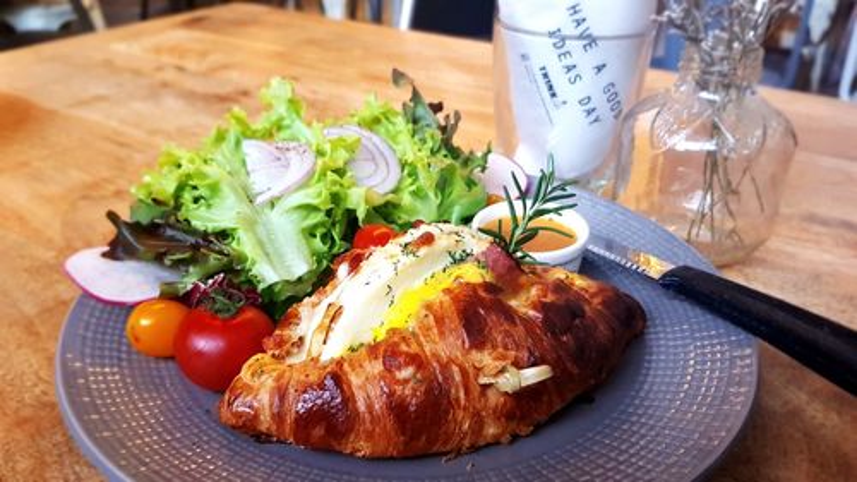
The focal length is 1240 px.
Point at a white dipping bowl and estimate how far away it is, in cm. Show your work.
Location: (561, 218)
Opposite edges: (479, 211), (585, 247)
Span in pixels = sqrt((585 - 479)**2 + (247 - 211)**2) = 112 px
Physical span ~ 5.1 cm
Depth = focal length * physical span / span in pixels = 1240 * 5.1 / 112 = 56.5 cm
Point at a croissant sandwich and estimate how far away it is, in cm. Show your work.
Location: (432, 349)
Opposite edges: (223, 397), (641, 311)
Span in pixels = sqrt((641 - 223)**2 + (397 - 311)**2) = 427 px
Physical span ~ 16.0 cm
Depth = focal length * physical span / span in pixels = 1240 * 16.0 / 427 = 46.5 cm
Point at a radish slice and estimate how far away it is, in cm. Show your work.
Location: (117, 277)
Opposite edges: (65, 268), (177, 280)
Span in pixels = sqrt((177 - 65)**2 + (280 - 268)**2) = 113 px
Physical span ~ 5.0 cm
Depth = focal length * physical span / span in pixels = 1240 * 5.0 / 113 = 54.9 cm
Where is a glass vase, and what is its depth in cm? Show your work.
Location: (708, 155)
Opposite edges: (698, 45), (713, 263)
Span in pixels = sqrt((713 - 698)**2 + (263 - 45)**2) = 219 px
Physical span ~ 10.8 cm
Depth = focal length * physical span / span in pixels = 1240 * 10.8 / 219 = 61.2 cm
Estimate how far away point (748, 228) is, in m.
0.614
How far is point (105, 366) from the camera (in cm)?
50.0
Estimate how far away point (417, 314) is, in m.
0.472
